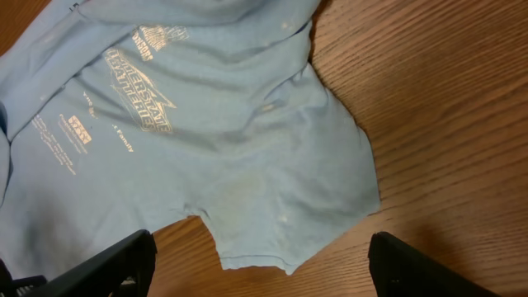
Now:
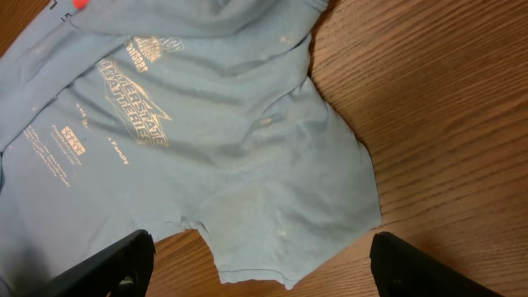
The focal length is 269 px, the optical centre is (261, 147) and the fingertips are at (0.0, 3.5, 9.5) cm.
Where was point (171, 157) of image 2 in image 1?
[174, 144]
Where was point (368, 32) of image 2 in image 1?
[368, 19]
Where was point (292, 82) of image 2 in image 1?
[293, 68]
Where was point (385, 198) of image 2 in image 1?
[384, 183]
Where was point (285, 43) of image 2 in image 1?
[287, 29]
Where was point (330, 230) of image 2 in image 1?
[330, 215]
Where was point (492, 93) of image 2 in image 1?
[489, 78]
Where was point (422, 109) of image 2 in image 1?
[420, 94]
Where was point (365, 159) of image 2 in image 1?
[365, 145]
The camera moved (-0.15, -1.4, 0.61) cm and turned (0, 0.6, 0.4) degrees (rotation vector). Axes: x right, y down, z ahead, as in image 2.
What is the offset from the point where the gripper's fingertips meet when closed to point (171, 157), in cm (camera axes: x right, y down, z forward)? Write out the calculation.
Same point in image 1: (174, 144)
Lens distortion: small, but the point shifts too little to triangulate reliably
Depth by eye ≈ 30.9 cm
Right of the camera = (x - centre x) · depth / focal length = (171 - 261) · 30.9 / 269 = -10.3 cm
Down from the camera = (y - centre y) · depth / focal length = (157 - 147) · 30.9 / 269 = 1.1 cm
From the fingertips = (right, down, depth) - fingertips = (-10.3, 1.1, 30.9) - (0.0, 3.5, 9.5) = (-10.3, -2.4, 21.4) cm
Between the fingers? no
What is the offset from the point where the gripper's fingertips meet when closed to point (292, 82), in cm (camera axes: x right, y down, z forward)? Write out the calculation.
Same point in image 1: (293, 68)
Lens distortion: small
With the camera's turn undone = (293, 68) rotated by (0, -0.6, -0.4) degrees = (290, 68)
Shift in y = 68 - 82 = -14 px
Pixels from centre = 68 - 147 = -79 px
Depth = (focal length · move down - pixels from centre · move ahead) / shift = (269 · (-1.4) - (-79) · 0.61) / (-14) = (-376.6 - (-48.19)) / (-14) = -328.41 / (-14) = 23.5 cm
Right of the camera = (x - centre x) · depth / focal length = (292 - 261) · 23.5 / 269 = 2.7 cm
Down from the camera = (y - centre y) · depth / focal length = (82 - 147) · 23.5 / 269 = -5.7 cm
From the fingertips = (right, down, depth) - fingertips = (2.7, -5.7, 23.5) - (0.0, 3.5, 9.5) = (2.7, -9.2, 14.0) cm
Between the fingers? no
